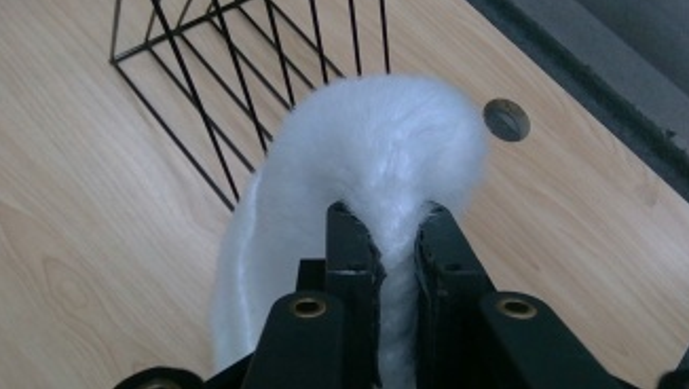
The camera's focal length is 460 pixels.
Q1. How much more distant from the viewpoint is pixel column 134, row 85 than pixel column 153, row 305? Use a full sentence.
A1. Along the optical axis, pixel column 134, row 85 lies beyond pixel column 153, row 305 by 2.5 inches.

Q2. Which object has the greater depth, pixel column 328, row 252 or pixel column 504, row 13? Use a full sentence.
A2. As for pixel column 328, row 252 and pixel column 504, row 13, the farther away is pixel column 504, row 13.

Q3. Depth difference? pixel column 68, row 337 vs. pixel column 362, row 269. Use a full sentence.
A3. The depth gap between pixel column 362, row 269 and the farther pixel column 68, row 337 is 8.6 inches.

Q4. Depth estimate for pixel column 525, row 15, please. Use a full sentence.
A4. The scene depth at pixel column 525, row 15 is 55.0 inches.

